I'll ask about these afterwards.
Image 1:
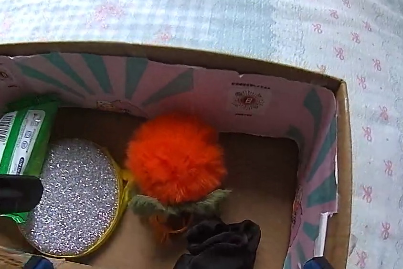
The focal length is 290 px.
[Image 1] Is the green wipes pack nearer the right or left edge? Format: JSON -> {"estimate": "left"}
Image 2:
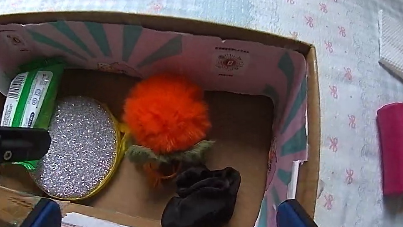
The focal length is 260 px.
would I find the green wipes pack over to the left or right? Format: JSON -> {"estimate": "left"}
